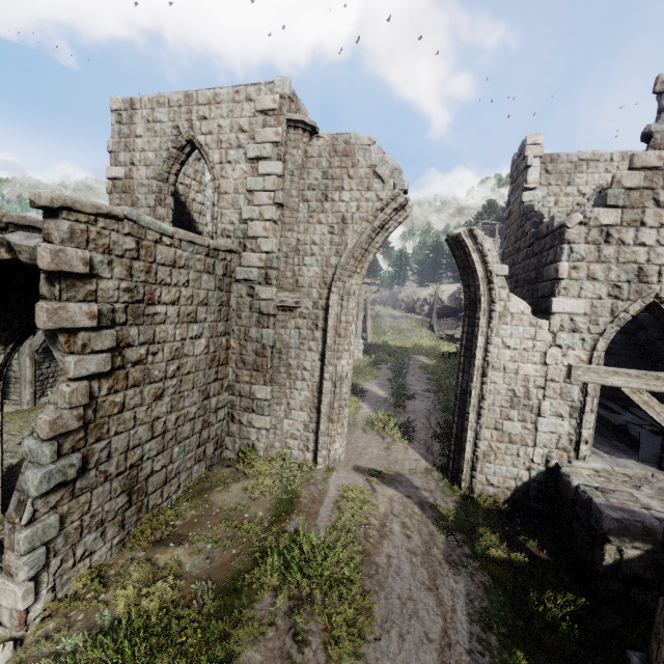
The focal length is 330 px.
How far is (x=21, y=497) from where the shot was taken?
4.99 metres

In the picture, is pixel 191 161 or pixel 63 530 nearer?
pixel 63 530

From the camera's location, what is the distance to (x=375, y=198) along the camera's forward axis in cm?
891

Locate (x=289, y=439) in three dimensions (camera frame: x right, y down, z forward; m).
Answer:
(-1.25, 3.20, 9.89)

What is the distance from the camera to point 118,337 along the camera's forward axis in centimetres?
613

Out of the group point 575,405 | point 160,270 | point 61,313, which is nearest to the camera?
point 61,313

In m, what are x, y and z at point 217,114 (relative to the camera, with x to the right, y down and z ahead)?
(-3.27, -6.19, 9.46)

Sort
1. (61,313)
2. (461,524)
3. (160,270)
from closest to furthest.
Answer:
(61,313) → (160,270) → (461,524)

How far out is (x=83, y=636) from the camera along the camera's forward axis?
16.5 feet

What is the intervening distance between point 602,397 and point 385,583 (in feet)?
38.1

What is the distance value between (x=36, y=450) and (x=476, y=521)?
8.73 m

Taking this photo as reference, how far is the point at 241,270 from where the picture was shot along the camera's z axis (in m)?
9.45

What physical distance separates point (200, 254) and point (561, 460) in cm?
1016

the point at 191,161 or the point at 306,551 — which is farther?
the point at 191,161

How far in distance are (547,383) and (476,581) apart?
4.69 m

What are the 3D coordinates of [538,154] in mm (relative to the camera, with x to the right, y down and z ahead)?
(7077, -6084, 11352)

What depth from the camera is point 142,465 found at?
6.97m

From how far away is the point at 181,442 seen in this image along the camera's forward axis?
806 cm

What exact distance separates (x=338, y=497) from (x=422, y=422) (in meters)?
5.45

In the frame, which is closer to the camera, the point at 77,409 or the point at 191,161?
the point at 77,409

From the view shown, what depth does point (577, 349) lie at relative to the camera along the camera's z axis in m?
7.93

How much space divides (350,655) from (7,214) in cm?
1024

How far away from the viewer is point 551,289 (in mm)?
8234
